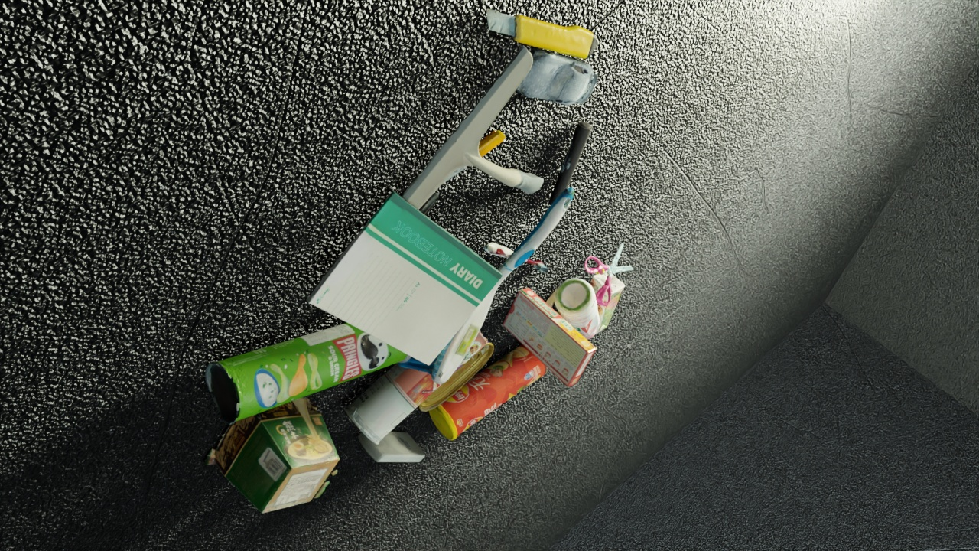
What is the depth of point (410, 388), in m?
0.973
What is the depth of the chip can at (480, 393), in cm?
122.1
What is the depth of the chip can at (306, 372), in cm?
82.0
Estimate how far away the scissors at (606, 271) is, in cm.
125.4
